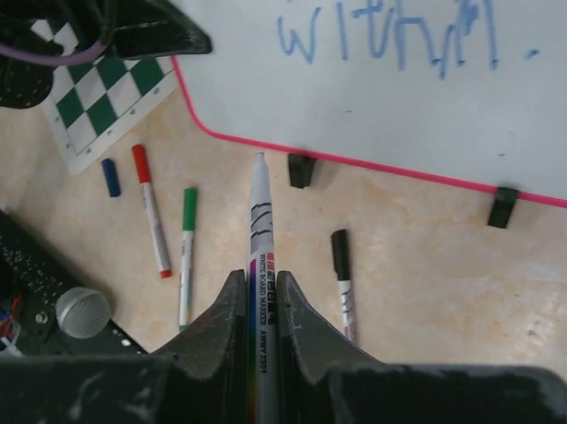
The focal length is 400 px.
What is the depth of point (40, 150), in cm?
49.1
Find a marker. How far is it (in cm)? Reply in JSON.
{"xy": [139, 152], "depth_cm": 41.4}
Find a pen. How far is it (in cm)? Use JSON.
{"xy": [341, 235], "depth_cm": 32.5}
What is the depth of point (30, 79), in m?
0.349
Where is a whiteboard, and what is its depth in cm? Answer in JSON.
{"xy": [476, 94], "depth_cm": 22.2}
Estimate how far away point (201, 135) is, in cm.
39.3
